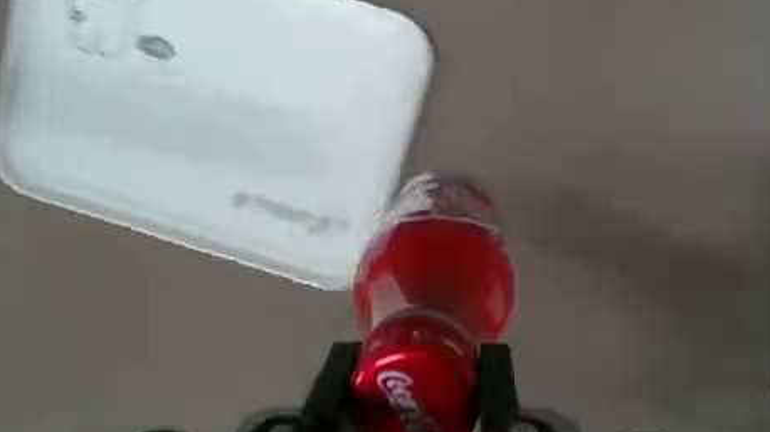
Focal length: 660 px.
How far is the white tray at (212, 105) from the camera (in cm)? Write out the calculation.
Actual span ≈ 31.6 cm
Edges: (7, 39), (400, 162)
Span in pixels = √((400 − 7)² + (162 − 39)²) = 412 px
Distance = focal length × actual span ÷ span in pixels = 660 × 31.6 ÷ 412 = 50.6 cm
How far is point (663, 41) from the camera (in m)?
0.48
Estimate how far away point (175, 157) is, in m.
0.51
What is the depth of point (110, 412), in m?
0.56
